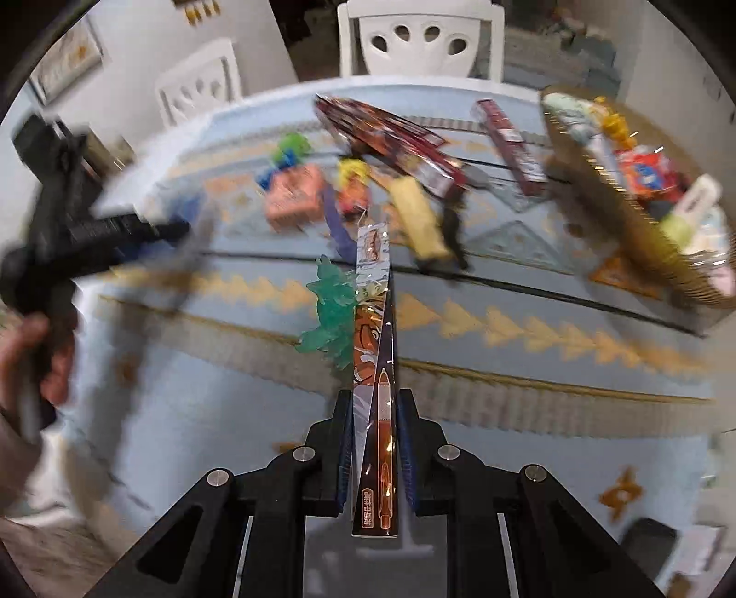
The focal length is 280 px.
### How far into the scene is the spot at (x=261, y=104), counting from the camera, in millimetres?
Somewhere near 372 mm.

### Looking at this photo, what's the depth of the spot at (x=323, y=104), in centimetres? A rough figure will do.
It's roughly 26 cm from the lens.

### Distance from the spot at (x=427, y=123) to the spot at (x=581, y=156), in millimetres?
They're about 189 mm apart.

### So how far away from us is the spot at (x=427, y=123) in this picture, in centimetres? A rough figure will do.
Roughly 26 cm from the viewpoint.

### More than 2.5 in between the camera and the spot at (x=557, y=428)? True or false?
true

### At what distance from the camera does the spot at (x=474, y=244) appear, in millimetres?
Close to 185 mm.

